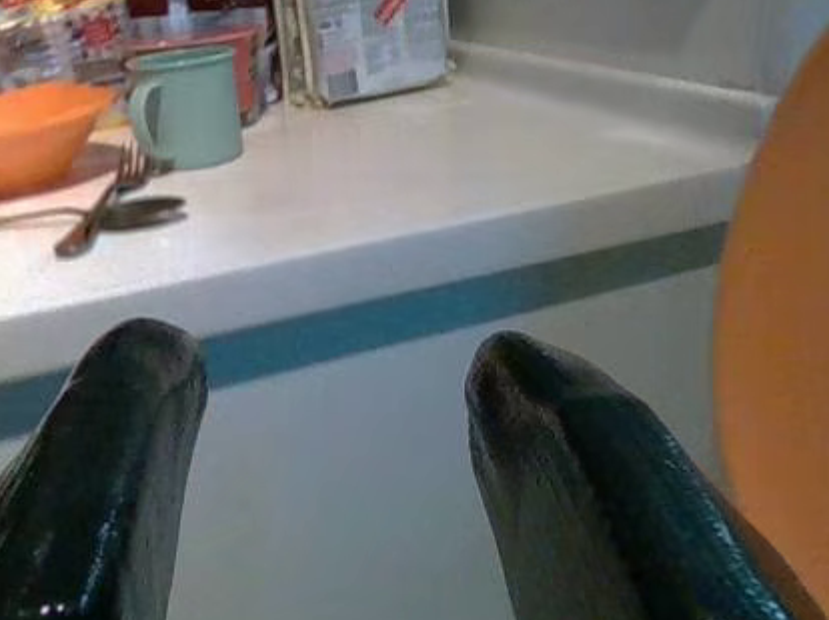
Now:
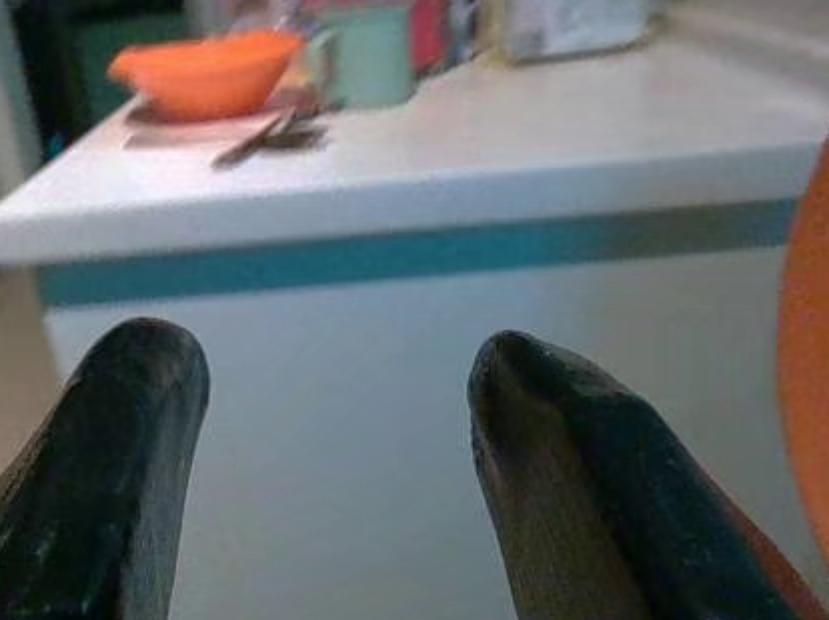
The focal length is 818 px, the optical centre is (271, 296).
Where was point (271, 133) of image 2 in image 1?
[107, 206]
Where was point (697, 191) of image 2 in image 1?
[601, 233]
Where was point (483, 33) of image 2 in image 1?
[286, 75]
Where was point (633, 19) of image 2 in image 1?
[435, 55]
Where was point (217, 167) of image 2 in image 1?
[61, 255]
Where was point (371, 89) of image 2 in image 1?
[202, 145]
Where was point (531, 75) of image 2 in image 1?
[350, 117]
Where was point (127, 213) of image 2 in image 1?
out of view
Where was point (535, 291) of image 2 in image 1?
[446, 356]
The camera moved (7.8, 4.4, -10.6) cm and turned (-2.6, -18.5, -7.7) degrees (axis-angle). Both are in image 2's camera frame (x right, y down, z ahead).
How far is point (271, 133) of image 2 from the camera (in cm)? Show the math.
In image 1: (107, 206)
Lens distortion: small
Without the rotation = (107, 206) rotated by (2.6, 18.5, 7.7) degrees = (389, 166)
Parallax in x = 389 - 271 = 118 px
Pixels from centre = 389 - 271 = 118 px
Depth = (focal length * move right - pixels from centre * move ahead) / parallax = (818 * 7.8 - 118 * (-10.6)) / 118 = (6380.4 - (-1250.8)) / 118 = 7631.2 / 118 = 64.7 cm
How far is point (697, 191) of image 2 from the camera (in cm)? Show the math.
In image 1: (601, 233)
Lens distortion: small
Without the rotation = (601, 233) rotated by (2.6, 18.5, 7.7) degrees = (981, 253)
Parallax in x = 981 - 697 = 284 px
Pixels from centre = 981 - 271 = 710 px
Depth = (focal length * move right - pixels from centre * move ahead) / parallax = (818 * 7.8 - 710 * (-10.6)) / 284 = (6380.4 - (-7526)) / 284 = 13906.4 / 284 = 49.0 cm
